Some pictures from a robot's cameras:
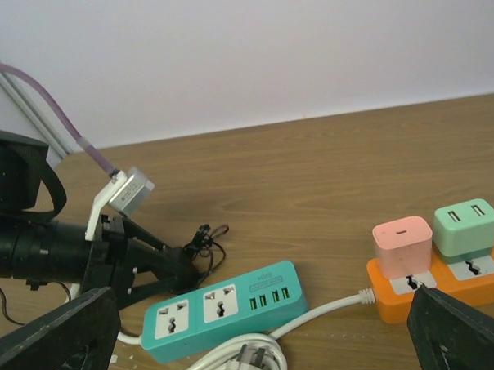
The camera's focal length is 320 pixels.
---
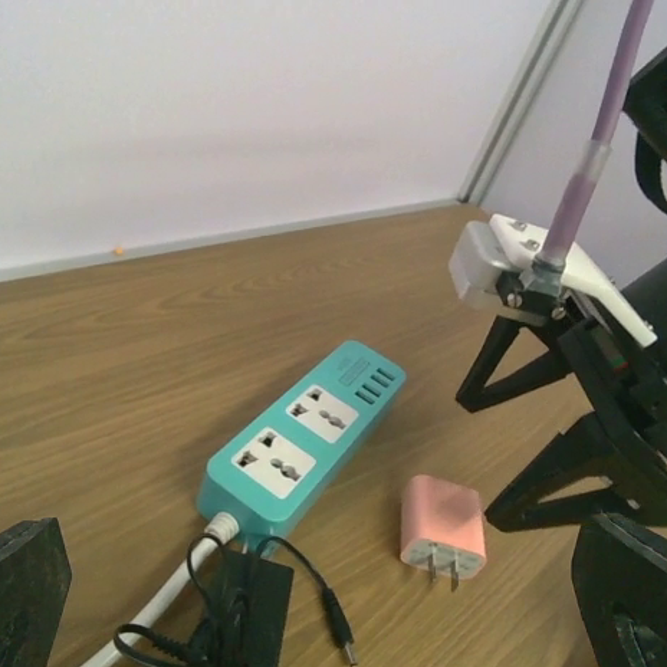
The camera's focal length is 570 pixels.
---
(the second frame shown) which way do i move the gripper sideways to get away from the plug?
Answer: left
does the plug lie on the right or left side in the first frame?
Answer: right
